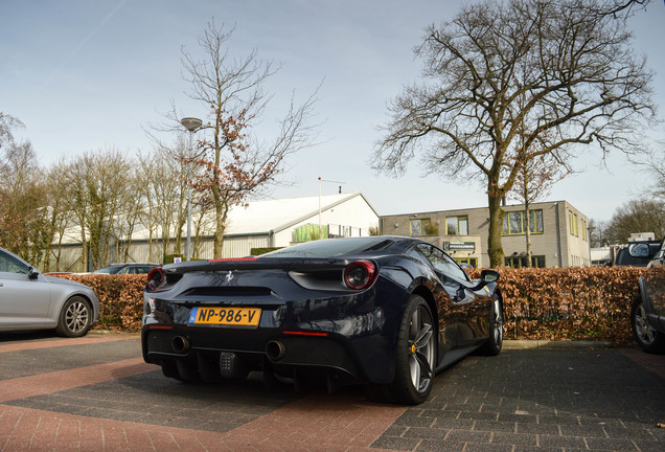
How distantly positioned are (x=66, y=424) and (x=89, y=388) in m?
1.19

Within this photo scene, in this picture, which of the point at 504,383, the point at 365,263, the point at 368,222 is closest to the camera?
the point at 365,263

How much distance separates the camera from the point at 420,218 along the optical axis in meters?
47.0

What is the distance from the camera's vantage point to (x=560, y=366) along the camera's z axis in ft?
17.4

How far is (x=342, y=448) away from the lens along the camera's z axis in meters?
2.84

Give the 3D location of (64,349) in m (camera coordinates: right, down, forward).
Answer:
(-3.65, 1.69, 6.98)

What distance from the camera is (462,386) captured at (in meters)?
4.40

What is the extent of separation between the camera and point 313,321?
3.31 meters

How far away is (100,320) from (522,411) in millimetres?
8376

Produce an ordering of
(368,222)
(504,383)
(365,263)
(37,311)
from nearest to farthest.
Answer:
1. (365,263)
2. (504,383)
3. (37,311)
4. (368,222)

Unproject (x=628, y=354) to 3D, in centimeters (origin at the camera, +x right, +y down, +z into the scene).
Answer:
(353, 153, 612)

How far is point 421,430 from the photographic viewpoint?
3148mm

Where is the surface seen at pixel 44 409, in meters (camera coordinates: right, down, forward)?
(-2.09, 1.33, 3.72)

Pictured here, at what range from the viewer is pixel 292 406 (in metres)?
3.79

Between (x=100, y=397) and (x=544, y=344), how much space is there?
538 centimetres

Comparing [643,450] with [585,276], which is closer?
[643,450]

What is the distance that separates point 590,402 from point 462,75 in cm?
1907

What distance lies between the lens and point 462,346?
4789 millimetres

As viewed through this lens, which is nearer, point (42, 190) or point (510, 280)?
point (510, 280)

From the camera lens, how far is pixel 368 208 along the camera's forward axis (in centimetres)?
5766

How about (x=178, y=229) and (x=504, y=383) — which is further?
(x=178, y=229)

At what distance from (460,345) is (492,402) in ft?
3.02

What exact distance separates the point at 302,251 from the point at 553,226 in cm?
4247
